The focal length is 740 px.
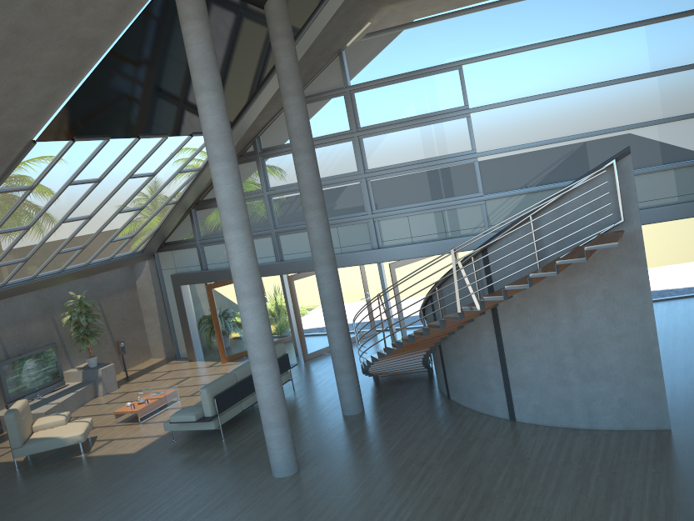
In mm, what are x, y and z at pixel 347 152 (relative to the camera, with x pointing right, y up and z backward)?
(2, 2318, -15910)

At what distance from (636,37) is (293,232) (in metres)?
8.22

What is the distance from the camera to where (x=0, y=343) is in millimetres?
16309

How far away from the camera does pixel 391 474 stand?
963 centimetres

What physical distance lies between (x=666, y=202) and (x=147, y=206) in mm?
10762

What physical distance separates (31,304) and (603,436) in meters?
13.1

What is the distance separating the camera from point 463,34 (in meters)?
14.6

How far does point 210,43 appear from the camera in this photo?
9711mm

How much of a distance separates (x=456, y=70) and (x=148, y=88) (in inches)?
243

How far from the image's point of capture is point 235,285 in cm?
1005

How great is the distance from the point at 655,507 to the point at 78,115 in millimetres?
9299

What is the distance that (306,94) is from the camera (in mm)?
16076

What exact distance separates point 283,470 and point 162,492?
1.82 m

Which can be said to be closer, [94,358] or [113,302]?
[94,358]

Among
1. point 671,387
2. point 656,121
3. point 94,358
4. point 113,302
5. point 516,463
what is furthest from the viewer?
point 113,302

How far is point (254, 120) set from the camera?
15941mm

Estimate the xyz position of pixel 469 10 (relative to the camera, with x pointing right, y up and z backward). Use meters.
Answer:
(2.41, 4.91, -14.36)

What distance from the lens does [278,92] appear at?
1539 centimetres

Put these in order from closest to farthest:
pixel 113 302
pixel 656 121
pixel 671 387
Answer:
pixel 671 387, pixel 656 121, pixel 113 302

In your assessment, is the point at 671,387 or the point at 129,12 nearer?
the point at 129,12

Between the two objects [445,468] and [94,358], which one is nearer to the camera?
[445,468]

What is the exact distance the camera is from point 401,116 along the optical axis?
15263 millimetres

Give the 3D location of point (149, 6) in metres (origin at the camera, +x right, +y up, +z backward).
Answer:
(-2.60, 3.35, -9.81)
